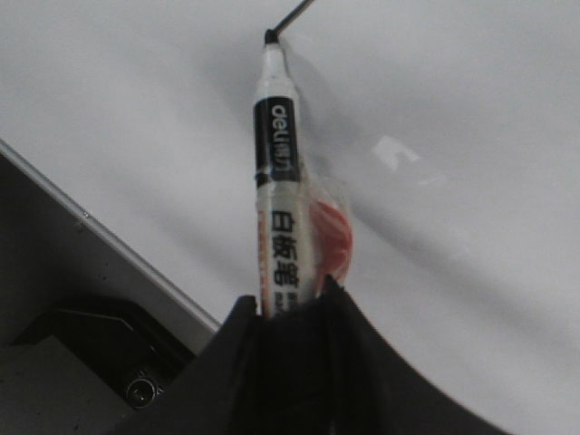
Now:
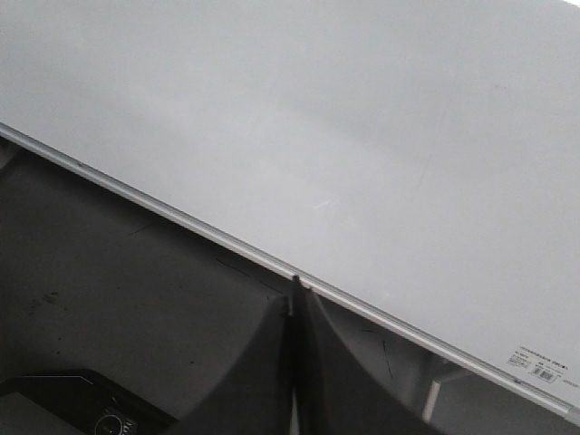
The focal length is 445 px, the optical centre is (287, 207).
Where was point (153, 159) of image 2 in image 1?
[189, 258]
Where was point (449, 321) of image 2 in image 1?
out of view
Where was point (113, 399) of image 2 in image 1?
[151, 351]
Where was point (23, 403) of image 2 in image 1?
[55, 357]
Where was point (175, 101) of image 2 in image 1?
[230, 210]
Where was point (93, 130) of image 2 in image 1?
[103, 185]
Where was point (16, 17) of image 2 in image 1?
out of view
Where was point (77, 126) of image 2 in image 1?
[80, 171]
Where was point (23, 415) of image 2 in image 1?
[51, 378]
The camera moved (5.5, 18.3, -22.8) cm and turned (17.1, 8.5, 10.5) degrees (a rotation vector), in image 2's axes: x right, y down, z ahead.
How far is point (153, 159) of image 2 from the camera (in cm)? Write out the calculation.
In image 1: (189, 258)
Lens distortion: small
Corrected for the turn = (189, 258) rotated by (-17.1, -8.5, -10.5) degrees = (130, 434)
Parallax in y = 434 - 159 = 275 px
Pixels from centre = 434 - 207 = 227 px
Depth = (focal length × move down - pixels from centre × move ahead) / parallax = (445 × 18.3 - 227 × (-22.8)) / 275 = (8143.5 - (-5175.6)) / 275 = 13319.1 / 275 = 48.4 cm
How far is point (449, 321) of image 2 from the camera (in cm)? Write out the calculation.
In image 1: out of view, so can't triangulate
Depth ≈ 44.5 cm
